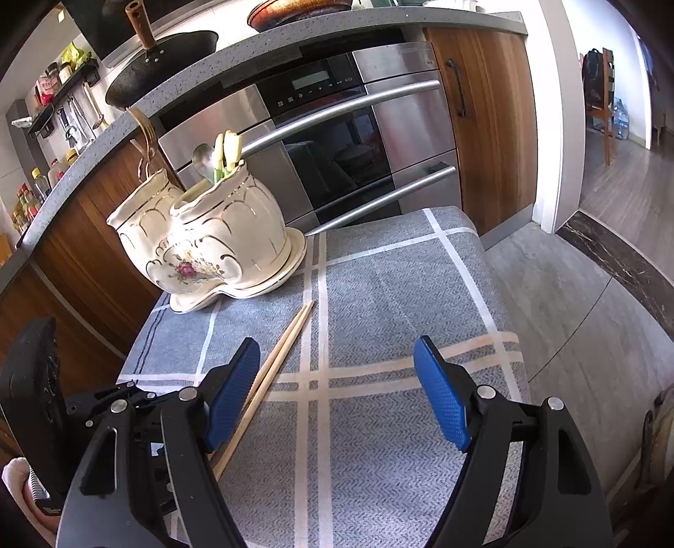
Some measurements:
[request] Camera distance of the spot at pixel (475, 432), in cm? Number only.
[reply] 5.8
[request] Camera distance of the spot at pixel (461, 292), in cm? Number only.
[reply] 17.4
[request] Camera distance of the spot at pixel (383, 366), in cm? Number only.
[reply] 16.0
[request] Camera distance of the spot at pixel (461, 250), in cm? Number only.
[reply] 20.1
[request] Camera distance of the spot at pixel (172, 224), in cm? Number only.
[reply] 19.7
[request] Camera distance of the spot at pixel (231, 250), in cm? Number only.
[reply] 19.5
